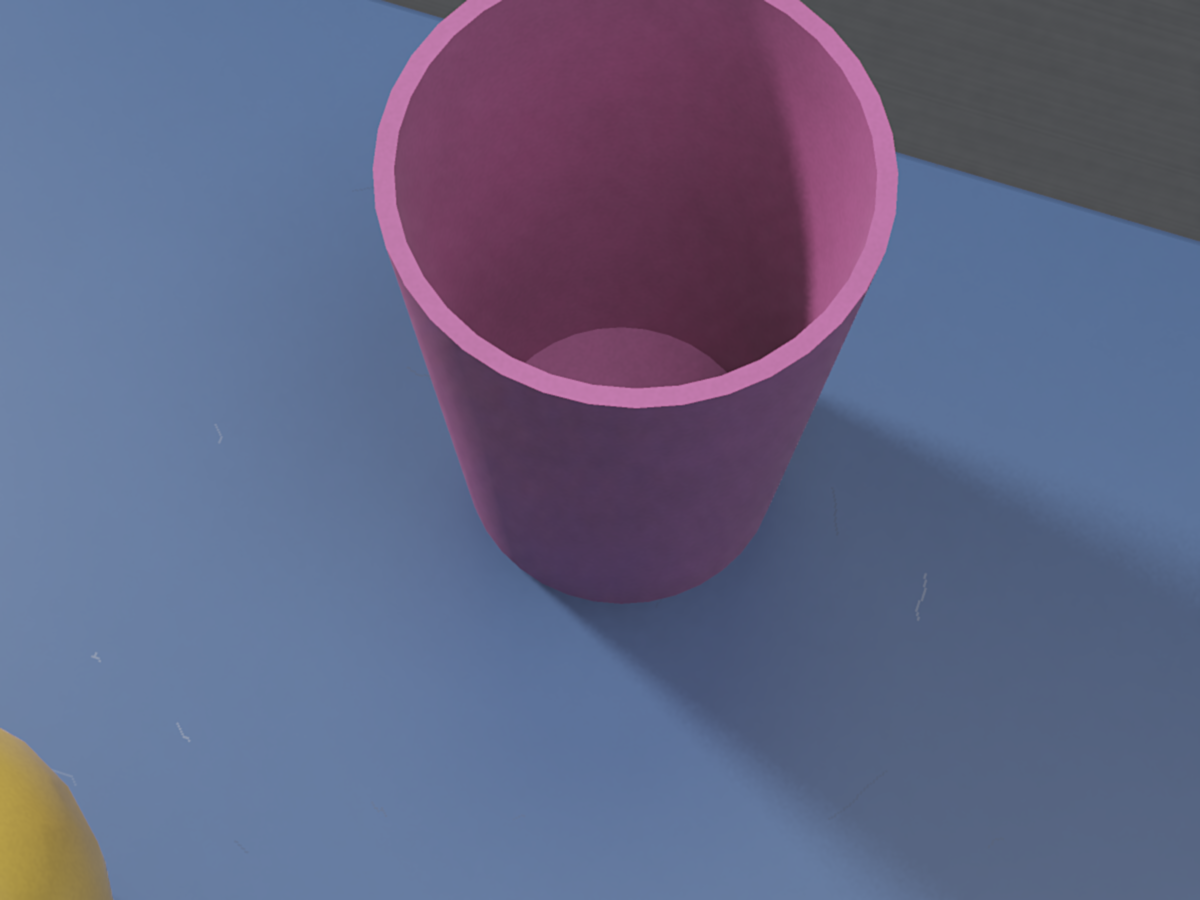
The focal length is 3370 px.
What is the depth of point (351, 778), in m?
0.56
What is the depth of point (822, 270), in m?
0.53
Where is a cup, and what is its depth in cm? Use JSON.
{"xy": [631, 266], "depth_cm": 57.1}
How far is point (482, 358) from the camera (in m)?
0.48
